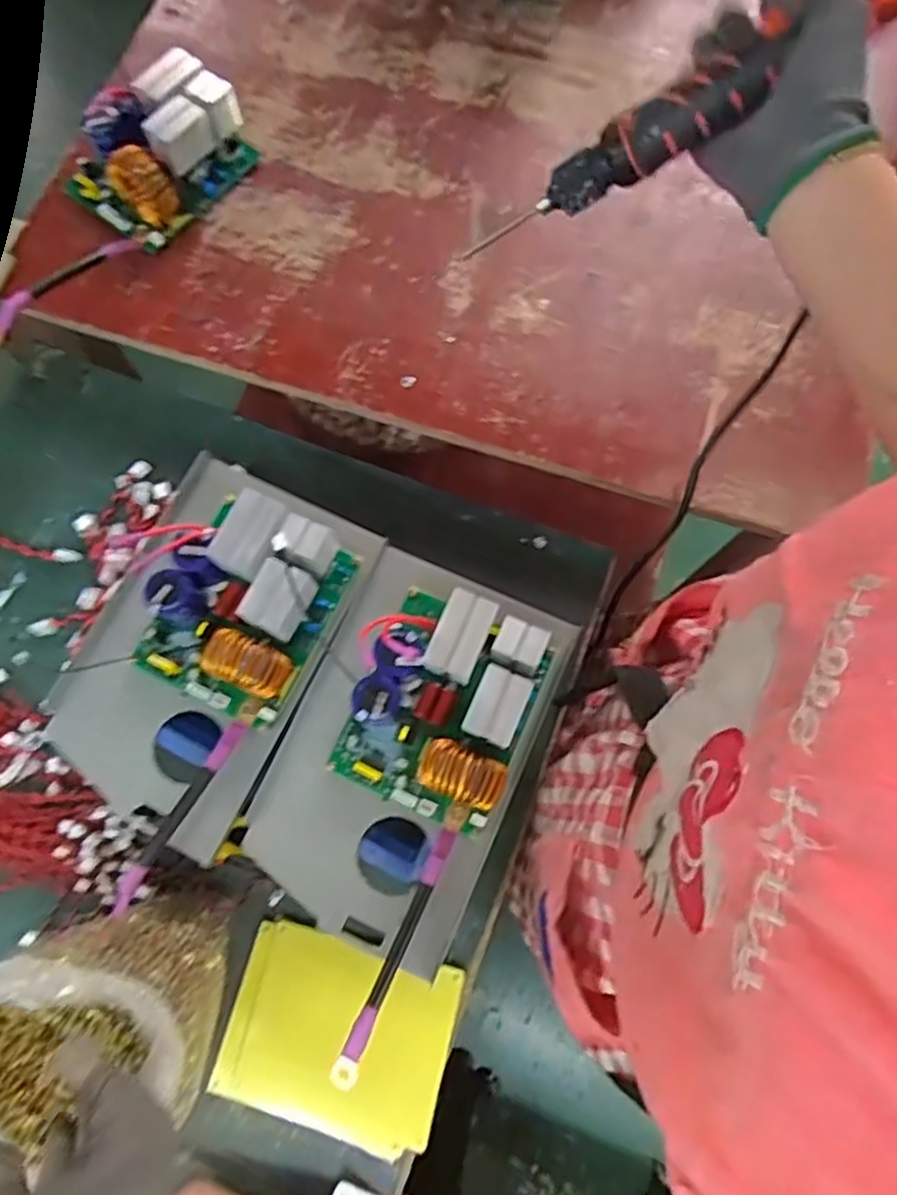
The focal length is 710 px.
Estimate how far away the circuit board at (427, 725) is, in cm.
49.9
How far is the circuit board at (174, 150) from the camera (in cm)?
64.9
